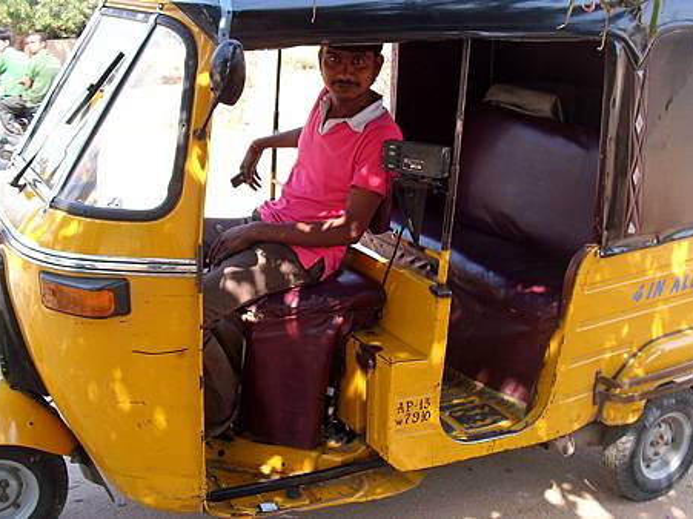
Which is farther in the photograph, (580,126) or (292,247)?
(580,126)

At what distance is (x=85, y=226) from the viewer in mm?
2763

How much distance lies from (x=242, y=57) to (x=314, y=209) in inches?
43.0

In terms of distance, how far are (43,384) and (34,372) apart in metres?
0.06

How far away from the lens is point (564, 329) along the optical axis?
3.41 m

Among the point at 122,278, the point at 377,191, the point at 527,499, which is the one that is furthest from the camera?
the point at 527,499

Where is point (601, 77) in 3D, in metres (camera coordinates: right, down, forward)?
(1.31, -0.93, 4.33)

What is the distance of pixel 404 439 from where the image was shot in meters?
3.27

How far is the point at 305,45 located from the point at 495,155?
1.78m

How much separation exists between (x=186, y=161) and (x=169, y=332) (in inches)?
22.3

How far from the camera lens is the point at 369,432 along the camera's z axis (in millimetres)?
3332

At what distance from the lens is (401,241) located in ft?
11.9

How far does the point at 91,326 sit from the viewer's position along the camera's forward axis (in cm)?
275

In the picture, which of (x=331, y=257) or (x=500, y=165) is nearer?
(x=331, y=257)

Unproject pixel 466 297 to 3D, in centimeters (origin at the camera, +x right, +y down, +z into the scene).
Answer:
(56, 18, 395)

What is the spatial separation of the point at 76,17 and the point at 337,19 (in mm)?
35027

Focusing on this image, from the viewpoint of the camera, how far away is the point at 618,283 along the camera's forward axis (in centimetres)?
350

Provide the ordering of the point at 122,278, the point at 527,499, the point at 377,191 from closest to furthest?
the point at 122,278, the point at 377,191, the point at 527,499

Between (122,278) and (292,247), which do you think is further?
(292,247)

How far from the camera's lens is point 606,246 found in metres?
3.40

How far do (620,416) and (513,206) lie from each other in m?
1.13

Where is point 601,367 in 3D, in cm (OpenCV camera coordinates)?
(109, 46, 361)

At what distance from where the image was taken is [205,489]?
3043 mm
